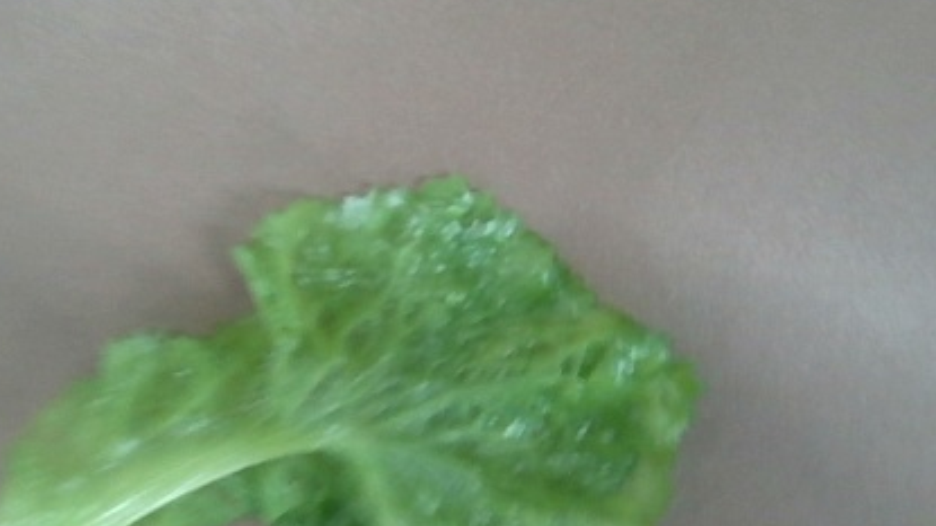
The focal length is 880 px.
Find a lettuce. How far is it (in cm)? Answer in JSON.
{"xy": [429, 409], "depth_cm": 19.8}
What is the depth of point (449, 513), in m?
0.200
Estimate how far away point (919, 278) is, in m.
0.225
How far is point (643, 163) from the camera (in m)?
0.213
